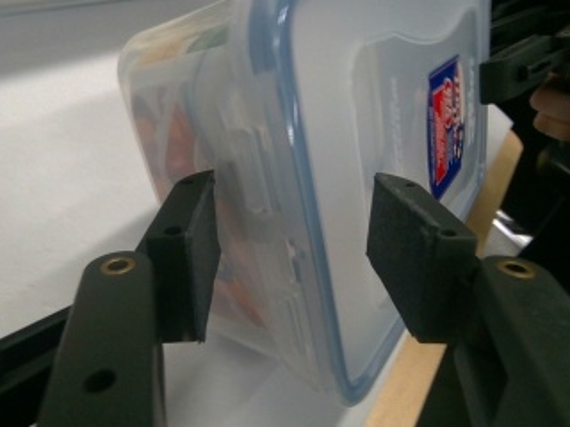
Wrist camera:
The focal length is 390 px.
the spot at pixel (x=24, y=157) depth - 15.8 centimeters
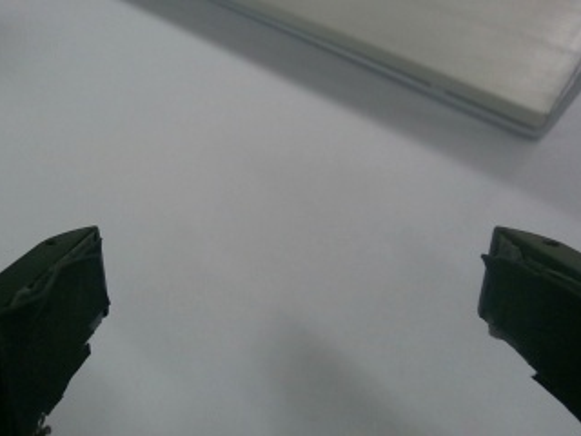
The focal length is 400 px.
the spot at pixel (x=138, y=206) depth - 18.6 centimeters
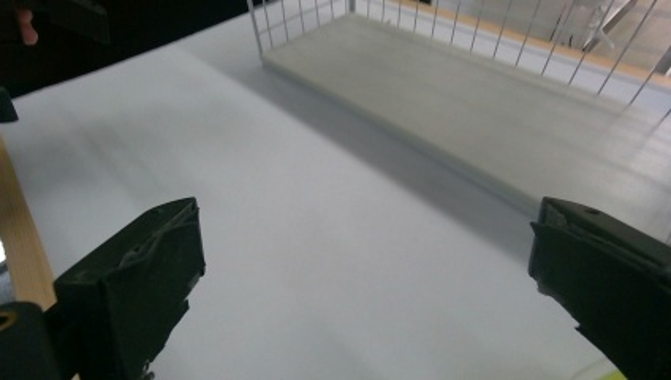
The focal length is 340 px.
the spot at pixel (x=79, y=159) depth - 32.0 centimeters
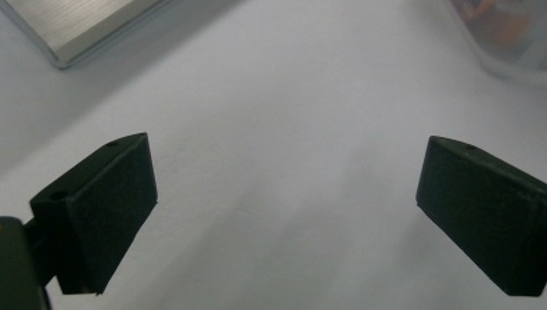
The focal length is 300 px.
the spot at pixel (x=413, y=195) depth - 13.1 centimeters
